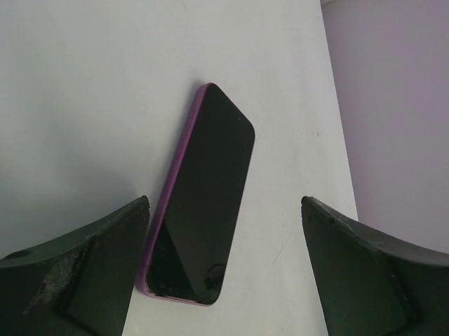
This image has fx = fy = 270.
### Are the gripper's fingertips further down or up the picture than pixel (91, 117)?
Down

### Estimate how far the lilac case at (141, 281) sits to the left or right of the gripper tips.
Left 4.2cm

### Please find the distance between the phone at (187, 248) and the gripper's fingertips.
4.1cm

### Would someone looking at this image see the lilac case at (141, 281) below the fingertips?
Yes

